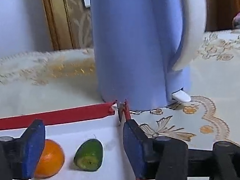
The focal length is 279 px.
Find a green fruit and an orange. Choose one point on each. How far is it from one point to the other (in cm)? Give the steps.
Green fruit: at (88, 155), depth ~ 28.3 cm
Orange: at (49, 159), depth ~ 28.5 cm
Difference across the image ~ 4.2 cm
Depth difference = 28.5 - 28.3 = 0.2 cm
Straight-line distance = sqrt(difference across the image**2 + depth difference**2) = sqrt(4.2**2 + 0.2**2) = 4.2 cm
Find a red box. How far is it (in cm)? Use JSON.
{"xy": [12, 121], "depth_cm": 36.3}
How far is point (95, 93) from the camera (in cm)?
46.6
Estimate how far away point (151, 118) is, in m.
0.37
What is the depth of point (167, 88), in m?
0.38
